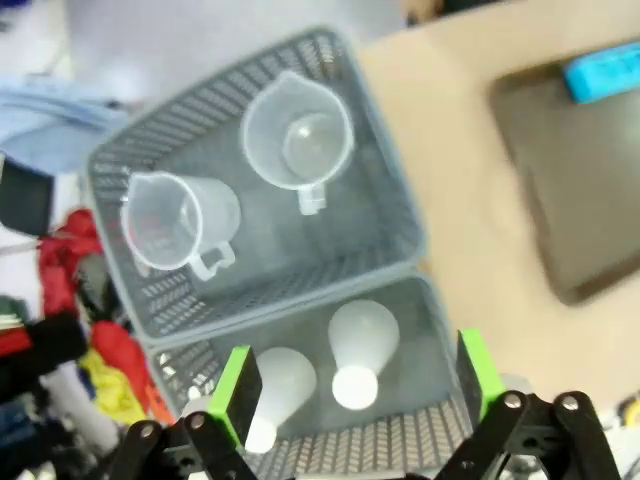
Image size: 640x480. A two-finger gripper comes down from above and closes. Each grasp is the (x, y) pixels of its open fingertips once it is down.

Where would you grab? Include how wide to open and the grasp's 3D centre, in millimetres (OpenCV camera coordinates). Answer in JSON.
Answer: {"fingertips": [[310, 119], [344, 82]], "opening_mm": 47, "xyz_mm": [4, -134, 318]}

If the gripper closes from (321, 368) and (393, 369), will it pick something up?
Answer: Yes

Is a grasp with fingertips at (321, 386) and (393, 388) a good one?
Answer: Yes

